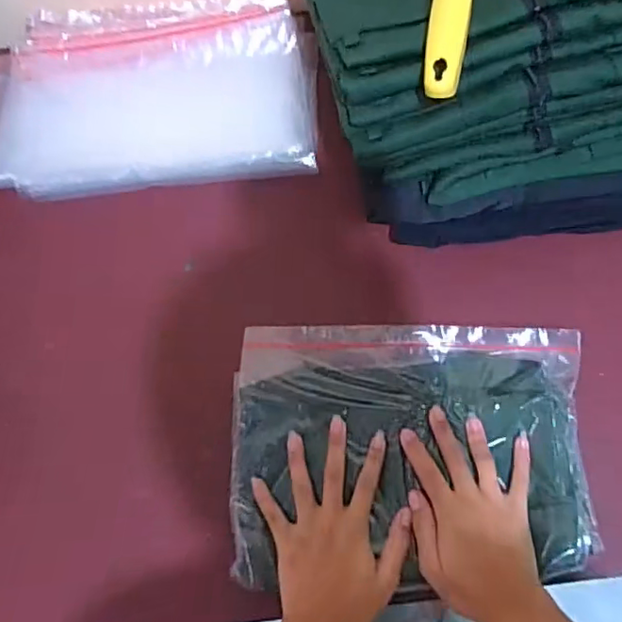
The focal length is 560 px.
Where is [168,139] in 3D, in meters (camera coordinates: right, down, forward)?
(-0.159, -0.197, 0.633)

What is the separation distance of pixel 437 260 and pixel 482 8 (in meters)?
0.283

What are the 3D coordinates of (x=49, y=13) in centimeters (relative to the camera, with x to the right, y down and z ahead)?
(-31.3, -36.2, 67.2)

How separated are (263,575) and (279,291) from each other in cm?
25.3

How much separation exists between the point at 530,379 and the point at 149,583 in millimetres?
358

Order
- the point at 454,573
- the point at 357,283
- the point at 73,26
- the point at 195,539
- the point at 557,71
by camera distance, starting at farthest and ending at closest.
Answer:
the point at 73,26, the point at 357,283, the point at 195,539, the point at 454,573, the point at 557,71

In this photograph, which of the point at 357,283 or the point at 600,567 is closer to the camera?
the point at 600,567

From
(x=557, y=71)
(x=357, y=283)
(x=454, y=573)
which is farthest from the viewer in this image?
(x=357, y=283)

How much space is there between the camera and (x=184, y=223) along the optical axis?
591 mm

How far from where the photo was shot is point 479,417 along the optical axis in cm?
46.5

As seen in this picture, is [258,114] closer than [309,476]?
No

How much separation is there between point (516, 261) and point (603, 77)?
0.757 feet

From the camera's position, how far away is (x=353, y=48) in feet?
1.166

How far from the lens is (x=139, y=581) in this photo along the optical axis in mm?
511

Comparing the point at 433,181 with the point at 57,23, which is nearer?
the point at 433,181

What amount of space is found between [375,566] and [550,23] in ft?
1.333

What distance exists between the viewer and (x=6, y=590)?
519 mm

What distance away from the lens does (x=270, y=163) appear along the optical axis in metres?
0.576

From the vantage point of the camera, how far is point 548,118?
0.399 m

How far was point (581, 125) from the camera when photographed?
16.29 inches

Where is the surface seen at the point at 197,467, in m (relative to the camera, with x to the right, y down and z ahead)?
(-0.097, 0.136, 0.538)

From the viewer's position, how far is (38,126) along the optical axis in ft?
2.042

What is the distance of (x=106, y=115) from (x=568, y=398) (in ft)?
1.825
